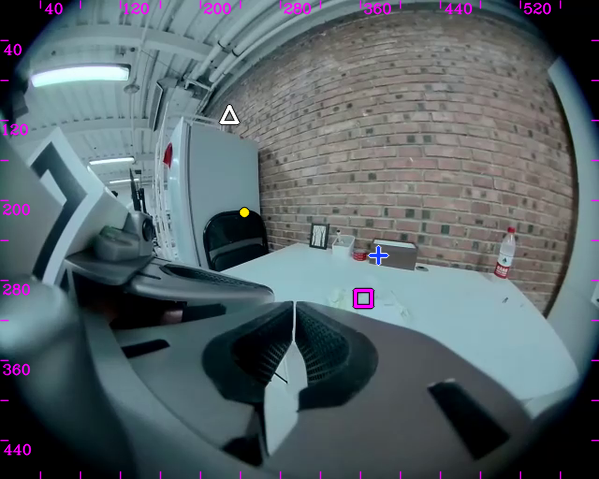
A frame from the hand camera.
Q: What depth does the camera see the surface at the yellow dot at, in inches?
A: 33.7
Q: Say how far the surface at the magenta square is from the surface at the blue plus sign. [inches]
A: 13.9
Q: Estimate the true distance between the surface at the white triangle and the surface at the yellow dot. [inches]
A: 50.7
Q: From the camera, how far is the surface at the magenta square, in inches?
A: 10.9
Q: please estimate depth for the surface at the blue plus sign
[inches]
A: 22.0
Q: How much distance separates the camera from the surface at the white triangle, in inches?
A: 46.0
